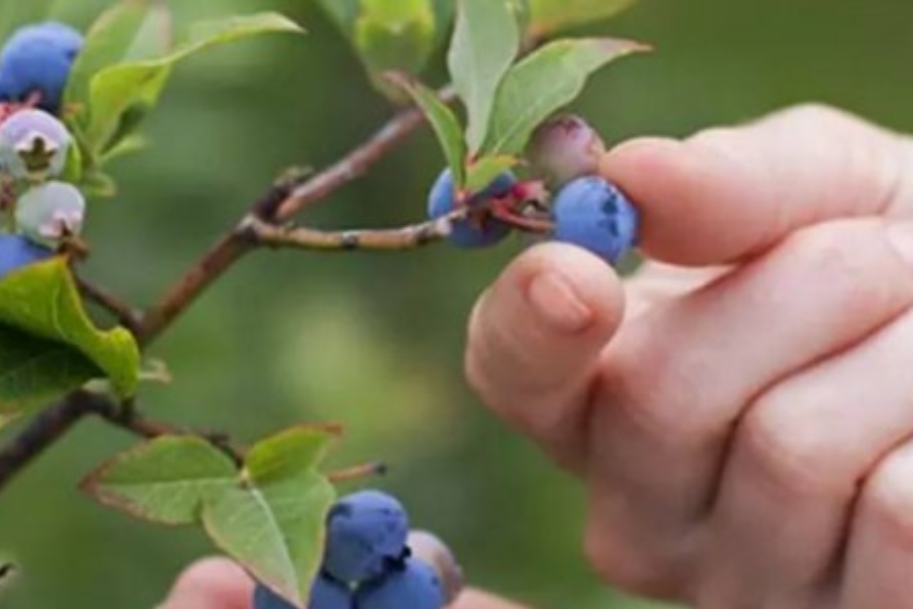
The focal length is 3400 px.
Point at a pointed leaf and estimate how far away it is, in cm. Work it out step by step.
Position in the image: (548, 87)
Endpoints: (485, 140), (628, 39)
Size in the image = sqrt((628 - 485)**2 + (140 - 39)**2) = 175 px
True size ~ 2.6 cm
Depth = focal length * true size / size in the image = 3400 * 2.6 / 175 = 50.5 cm
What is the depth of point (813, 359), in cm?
60.9
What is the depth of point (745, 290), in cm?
60.4
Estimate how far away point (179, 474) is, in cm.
51.6
